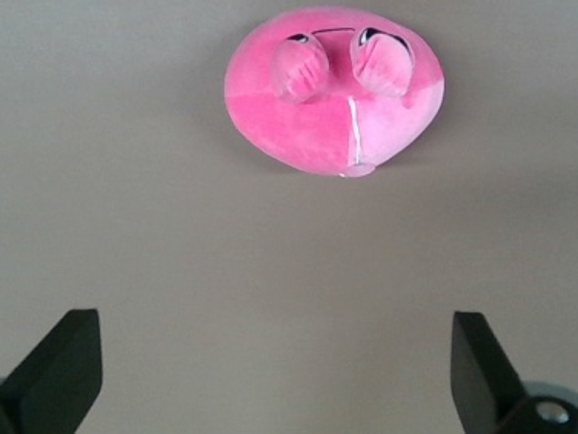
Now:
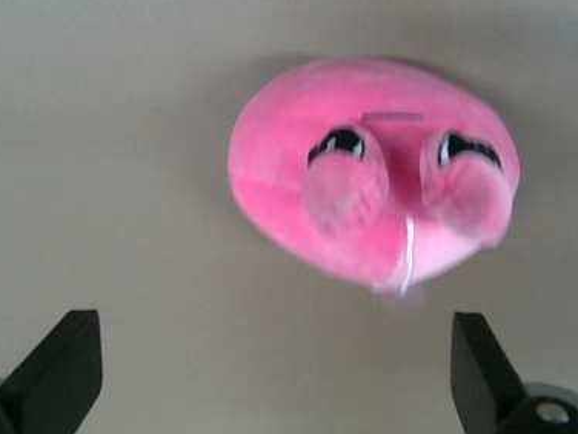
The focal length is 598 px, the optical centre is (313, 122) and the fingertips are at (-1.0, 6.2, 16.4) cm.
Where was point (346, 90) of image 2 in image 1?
[300, 19]
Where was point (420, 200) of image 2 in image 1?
[352, 76]
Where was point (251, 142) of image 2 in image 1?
[237, 69]
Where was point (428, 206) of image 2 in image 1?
[357, 78]
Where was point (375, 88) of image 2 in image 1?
[321, 15]
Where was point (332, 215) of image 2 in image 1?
[286, 83]
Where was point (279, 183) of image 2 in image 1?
[258, 91]
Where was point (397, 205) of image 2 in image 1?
[339, 88]
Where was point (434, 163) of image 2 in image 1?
[357, 46]
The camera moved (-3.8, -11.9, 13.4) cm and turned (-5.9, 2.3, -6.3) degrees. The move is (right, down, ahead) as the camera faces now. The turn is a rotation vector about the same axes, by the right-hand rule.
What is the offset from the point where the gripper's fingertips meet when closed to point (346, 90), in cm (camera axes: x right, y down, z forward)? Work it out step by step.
In image 1: (300, 19)
Lens distortion: small
Corrected for the turn = (300, 19) rotated by (5.9, -2.3, 6.3) degrees = (291, -48)
Disparity in y = -48 - 90 = -138 px
Pixels from centre = -48 - 122 = -170 px
Depth = (focal length * move down - pixels from centre * move ahead) / disparity = (598 * (-11.9) - (-170) * 13.4) / (-138) = (-7116.2 - (-2278)) / (-138) = -4838.2 / (-138) = 35.1 cm
Right of the camera = (x - centre x) * depth / focal length = (346 - 313) * 35.1 / 598 = 1.9 cm
Down from the camera = (y - centre y) * depth / focal length = (90 - 122) * 35.1 / 598 = -1.9 cm
From the fingertips = (right, down, depth) - fingertips = (1.9, -1.9, 35.1) - (-1.0, 6.2, 16.4) = (2.9, -8.1, 18.7) cm
Between the fingers? no
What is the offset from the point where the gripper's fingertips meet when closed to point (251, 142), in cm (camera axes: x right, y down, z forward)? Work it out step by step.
In image 1: (237, 69)
Lens distortion: small
Corrected for the turn = (237, 69) rotated by (5.9, -2.3, 6.3) degrees = (221, -4)
Disparity in y = -4 - 142 = -146 px
Pixels from centre = -4 - 122 = -126 px
Depth = (focal length * move down - pixels from centre * move ahead) / disparity = (598 * (-11.9) - (-126) * 13.4) / (-146) = (-7116.2 - (-1688.4)) / (-146) = -5427.8 / (-146) = 37.2 cm
Right of the camera = (x - centre x) * depth / focal length = (251 - 313) * 37.2 / 598 = -3.9 cm
Down from the camera = (y - centre y) * depth / focal length = (142 - 122) * 37.2 / 598 = 1.2 cm
From the fingertips = (right, down, depth) - fingertips = (-3.9, 1.2, 37.2) - (-1.0, 6.2, 16.4) = (-2.9, -5.0, 20.8) cm
Between the fingers? no
